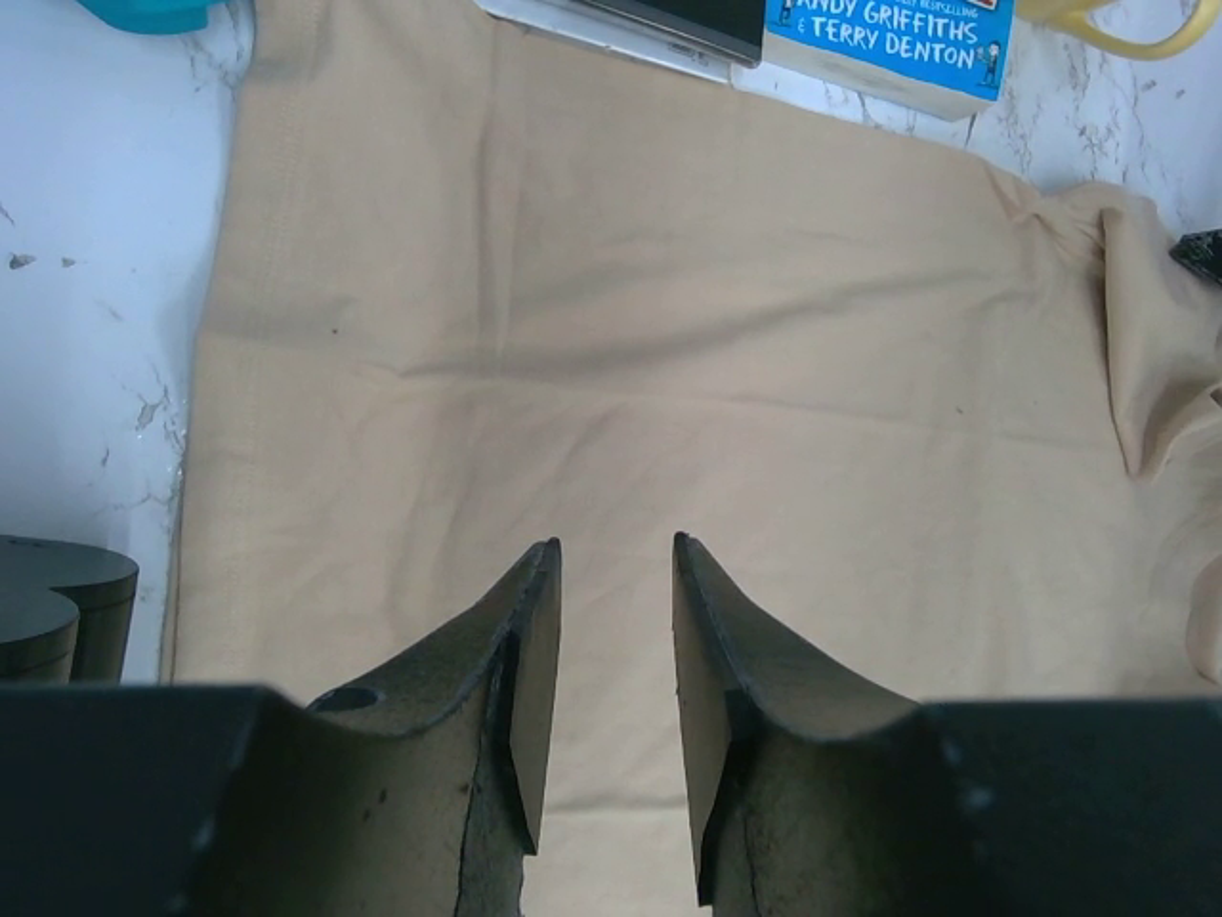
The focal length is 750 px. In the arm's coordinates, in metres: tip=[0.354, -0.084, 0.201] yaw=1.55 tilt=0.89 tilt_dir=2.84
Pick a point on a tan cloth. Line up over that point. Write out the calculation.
Tan cloth: pixel (545, 287)
Spot straight below the gripper: (480, 490)
Gap right in the image ≈ 0.029 m
Gap up in the image ≈ 0.089 m
Image right, in the arm's axes = (cos(yaw), sin(yaw)) = (cos(1.55), sin(1.55)) = (0.021, 1.000)
Image up, in the arm's axes = (-sin(yaw), cos(yaw)) = (-1.000, 0.021)
Move = gap right * image right + gap up * image up = 0.029 * (0.021, 1.000) + 0.089 * (-1.000, 0.021) = (-0.088, 0.031) m
Goal = tip + move = (0.354, -0.084) + (-0.088, 0.031) = (0.266, -0.053) m
Distance to move = sqrt((-0.088)^2 + 0.031^2) = 0.093 m
Lined up before the move (within 0.02 m)? 0.093 >= 0.02, so no
